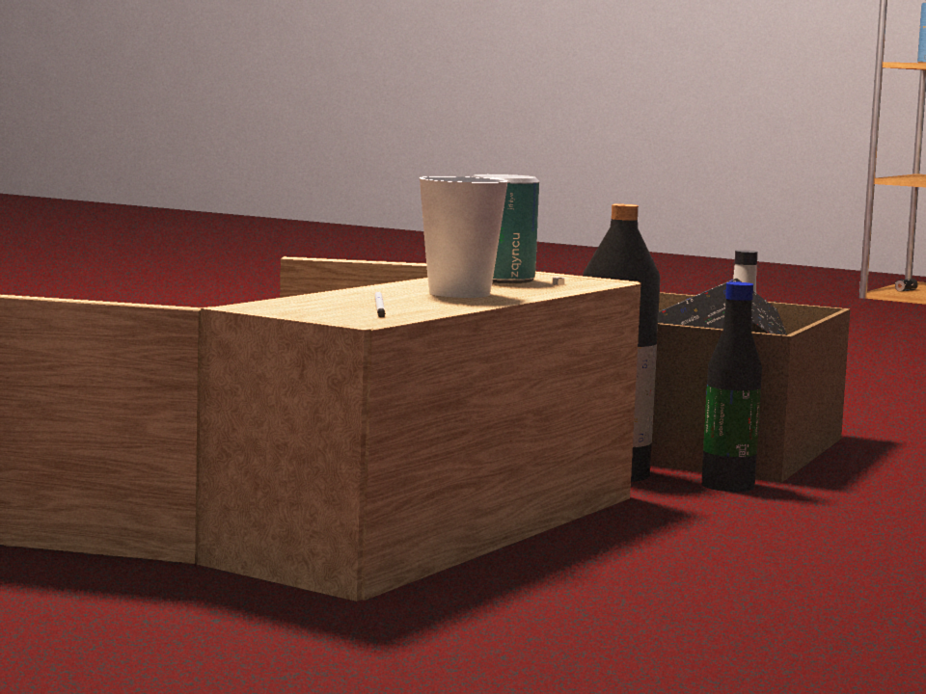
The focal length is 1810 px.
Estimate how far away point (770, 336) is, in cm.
205.8
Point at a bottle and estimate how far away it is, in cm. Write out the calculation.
Position in the image: (733, 399)
Opposite edges: (727, 491), (739, 282)
Apparent span = √((739 − 727)² + (491 − 282)²) = 209 px
Real span ≈ 23.4 cm
Depth = focal length × real span / apparent span = 1810 × 23.4 / 209 = 202.7 cm
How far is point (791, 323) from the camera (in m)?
2.35
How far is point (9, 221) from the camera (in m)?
4.96
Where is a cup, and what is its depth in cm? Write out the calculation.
Position in the image: (461, 233)
Opposite edges: (463, 176), (463, 297)
Apparent span = 297 − 176 = 121 px
Real span ≈ 11.8 cm
Depth = focal length × real span / apparent span = 1810 × 11.8 / 121 = 176.5 cm
